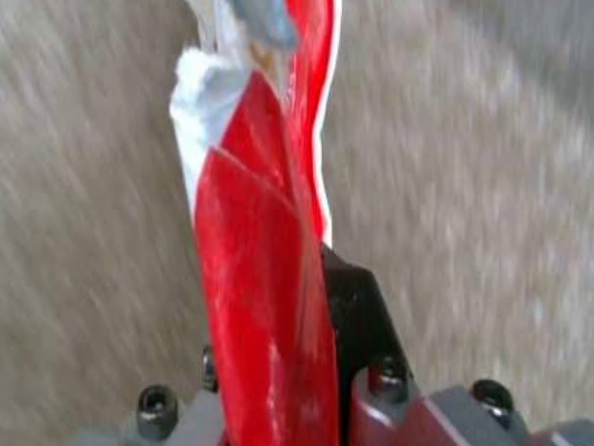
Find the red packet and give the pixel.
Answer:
(262, 304)

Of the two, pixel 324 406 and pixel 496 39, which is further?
pixel 496 39

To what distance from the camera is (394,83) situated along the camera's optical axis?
20.9 centimetres

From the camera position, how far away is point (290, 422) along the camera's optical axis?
0.071 m

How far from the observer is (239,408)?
70 mm

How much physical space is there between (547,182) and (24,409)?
0.687ft

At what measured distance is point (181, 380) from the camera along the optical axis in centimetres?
14.5

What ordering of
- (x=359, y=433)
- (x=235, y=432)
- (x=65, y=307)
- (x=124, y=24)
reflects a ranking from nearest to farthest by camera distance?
(x=235, y=432)
(x=359, y=433)
(x=65, y=307)
(x=124, y=24)

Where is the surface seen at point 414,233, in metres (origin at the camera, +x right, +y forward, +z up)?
(0.046, 0.193, -0.003)

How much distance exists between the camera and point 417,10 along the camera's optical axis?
0.728ft

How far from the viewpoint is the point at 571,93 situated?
228 mm

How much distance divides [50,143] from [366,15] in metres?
0.138

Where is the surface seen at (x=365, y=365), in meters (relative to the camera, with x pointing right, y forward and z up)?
(0.014, 0.101, -0.023)

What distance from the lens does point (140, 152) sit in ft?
0.543

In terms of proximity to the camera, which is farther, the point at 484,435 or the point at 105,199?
the point at 105,199

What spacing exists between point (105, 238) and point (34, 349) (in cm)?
3.4

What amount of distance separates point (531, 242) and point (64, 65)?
19.0 cm

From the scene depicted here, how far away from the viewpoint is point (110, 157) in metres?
0.162
